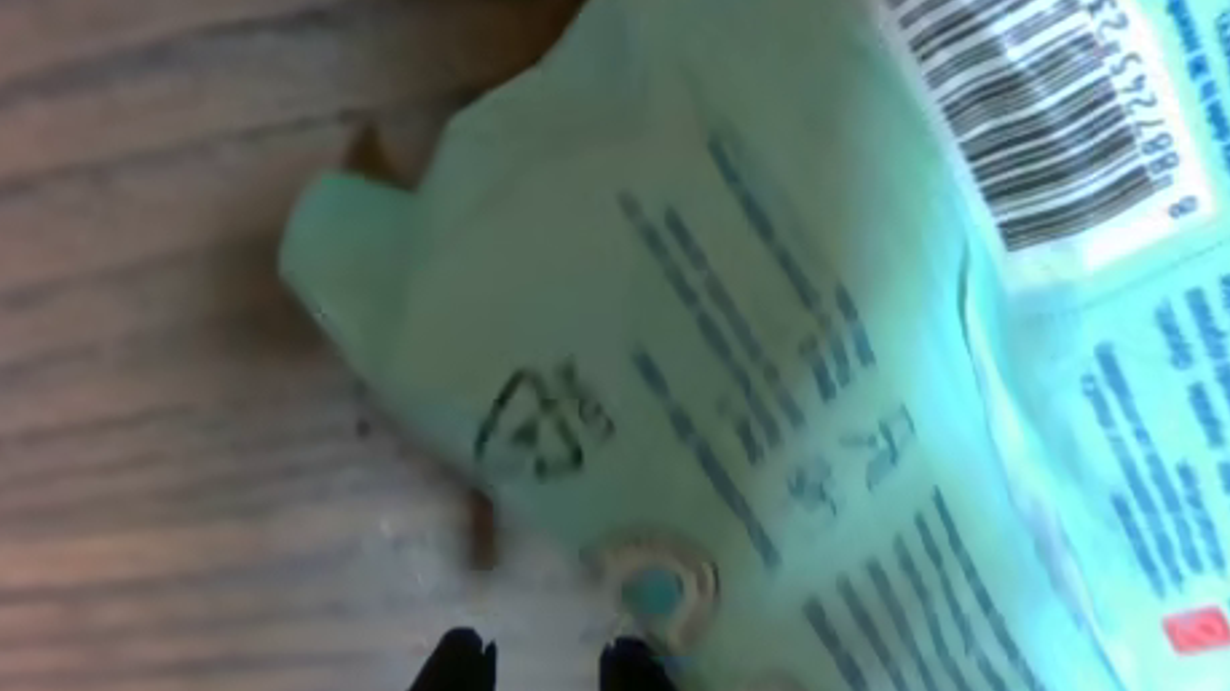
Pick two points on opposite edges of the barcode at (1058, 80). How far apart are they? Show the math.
Actual size: about 1.9 cm
Edge pixels: (952, 135), (1143, 38)
Apparent size = sqrt((1143 - 952)^2 + (135 - 38)^2) = 214 px
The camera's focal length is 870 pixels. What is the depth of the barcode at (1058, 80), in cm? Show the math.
Depth = focal length * actual size / apparent size = 870 * 1.9 / 214 = 7.7 cm
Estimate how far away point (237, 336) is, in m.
0.09
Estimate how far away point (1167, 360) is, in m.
0.09
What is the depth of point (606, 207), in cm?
8.3
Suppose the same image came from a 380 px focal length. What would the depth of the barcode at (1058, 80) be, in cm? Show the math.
Depth = focal length * actual size / apparent size = 380 * 1.9 / 214 = 3.4 cm
